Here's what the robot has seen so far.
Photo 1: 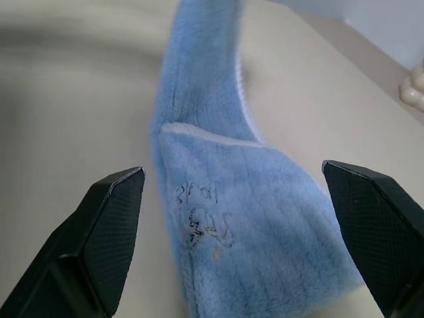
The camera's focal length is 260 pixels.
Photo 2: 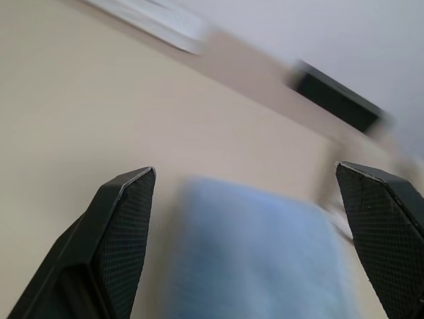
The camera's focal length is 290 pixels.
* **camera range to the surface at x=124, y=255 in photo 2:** 72 mm.
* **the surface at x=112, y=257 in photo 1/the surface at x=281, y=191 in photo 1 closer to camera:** The surface at x=112, y=257 in photo 1.
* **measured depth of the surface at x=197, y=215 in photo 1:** 136 mm.
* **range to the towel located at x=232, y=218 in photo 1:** 140 mm.
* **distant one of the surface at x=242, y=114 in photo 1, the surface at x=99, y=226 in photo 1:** The surface at x=242, y=114 in photo 1.
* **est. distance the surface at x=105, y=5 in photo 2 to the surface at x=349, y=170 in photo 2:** 422 mm.
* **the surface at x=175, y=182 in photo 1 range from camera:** 154 mm.
